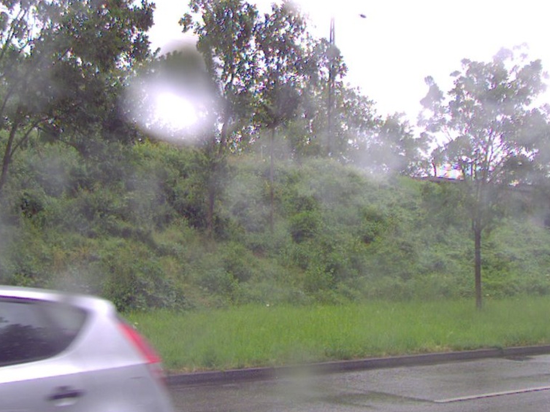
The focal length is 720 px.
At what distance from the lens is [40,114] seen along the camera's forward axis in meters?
12.7

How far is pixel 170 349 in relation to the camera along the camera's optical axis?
451 cm

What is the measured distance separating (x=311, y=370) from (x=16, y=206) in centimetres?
1160

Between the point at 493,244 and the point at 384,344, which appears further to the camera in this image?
the point at 493,244

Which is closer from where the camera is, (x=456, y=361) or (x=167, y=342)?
(x=167, y=342)

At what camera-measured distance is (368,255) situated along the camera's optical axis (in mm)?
26670

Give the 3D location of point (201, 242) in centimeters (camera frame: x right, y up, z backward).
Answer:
(-243, -113, -2344)

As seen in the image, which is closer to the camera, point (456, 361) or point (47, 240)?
point (456, 361)

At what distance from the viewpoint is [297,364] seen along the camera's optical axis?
12.0 m

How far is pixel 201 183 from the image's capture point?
24.0m

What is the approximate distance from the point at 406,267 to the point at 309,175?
20.3 feet

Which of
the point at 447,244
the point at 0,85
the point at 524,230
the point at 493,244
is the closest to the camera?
the point at 0,85

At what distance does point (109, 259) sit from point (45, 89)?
7.42 meters

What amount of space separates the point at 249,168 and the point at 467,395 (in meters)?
22.2

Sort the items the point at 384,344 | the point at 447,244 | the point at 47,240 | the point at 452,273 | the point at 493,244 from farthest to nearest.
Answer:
the point at 493,244 > the point at 447,244 > the point at 452,273 > the point at 47,240 > the point at 384,344

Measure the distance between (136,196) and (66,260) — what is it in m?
4.58

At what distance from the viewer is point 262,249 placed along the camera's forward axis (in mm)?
24986

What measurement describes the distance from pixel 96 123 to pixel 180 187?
13.6 m

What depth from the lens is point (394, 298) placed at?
22382 millimetres

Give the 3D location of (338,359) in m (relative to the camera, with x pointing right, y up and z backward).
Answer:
(1.06, -2.55, -12.70)

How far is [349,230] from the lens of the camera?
29.2m

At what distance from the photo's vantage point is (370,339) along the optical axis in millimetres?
13998

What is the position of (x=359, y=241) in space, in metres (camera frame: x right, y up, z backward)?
(2.96, -1.25, -26.91)
